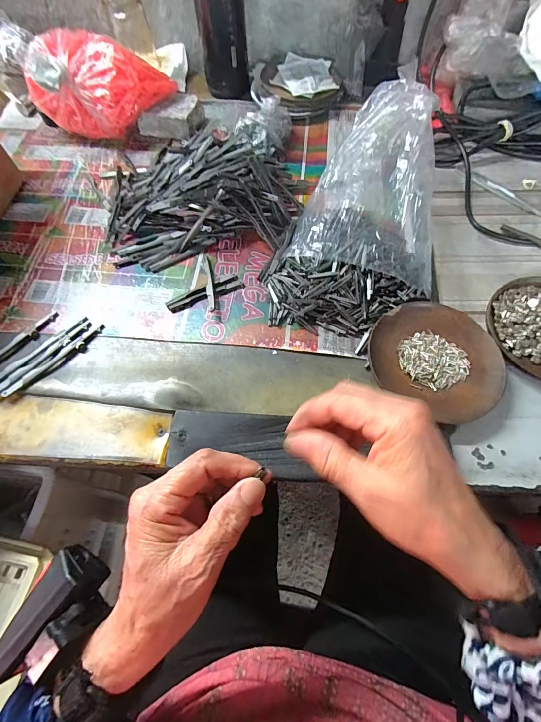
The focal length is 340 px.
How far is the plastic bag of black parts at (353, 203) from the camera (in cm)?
34.7
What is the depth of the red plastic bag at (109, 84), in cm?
45.1
